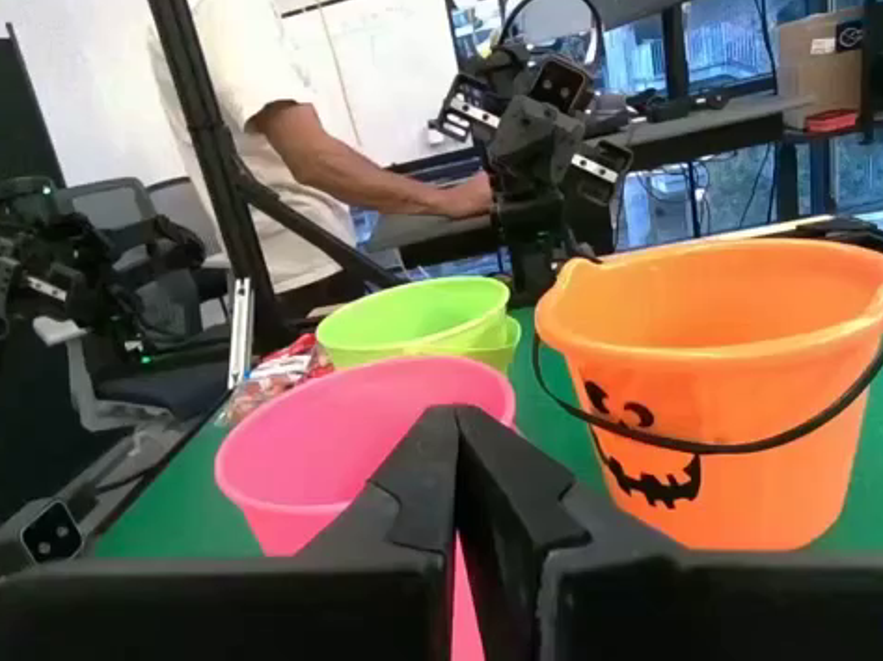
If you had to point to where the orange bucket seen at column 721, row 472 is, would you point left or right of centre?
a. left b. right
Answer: b. right
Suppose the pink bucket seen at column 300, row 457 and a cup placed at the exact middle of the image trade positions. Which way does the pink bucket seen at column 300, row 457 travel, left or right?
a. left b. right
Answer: b. right
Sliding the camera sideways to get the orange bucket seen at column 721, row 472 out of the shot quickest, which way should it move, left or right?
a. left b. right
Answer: a. left
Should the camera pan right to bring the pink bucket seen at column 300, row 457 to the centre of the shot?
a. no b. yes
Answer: a. no
